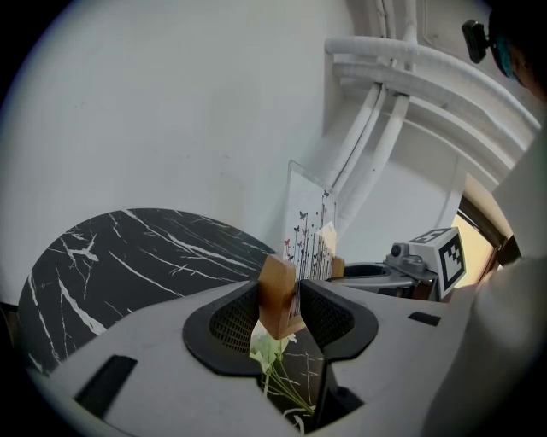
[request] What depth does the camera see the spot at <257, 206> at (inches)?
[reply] 32.3 inches
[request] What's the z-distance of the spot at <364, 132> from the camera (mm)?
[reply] 578 millimeters
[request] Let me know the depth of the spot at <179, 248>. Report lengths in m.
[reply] 0.314 meters
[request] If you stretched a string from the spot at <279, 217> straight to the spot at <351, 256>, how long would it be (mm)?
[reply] 620 millimeters
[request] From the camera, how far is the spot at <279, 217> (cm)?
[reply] 106.6 centimeters
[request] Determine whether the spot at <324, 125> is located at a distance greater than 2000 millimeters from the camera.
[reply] no
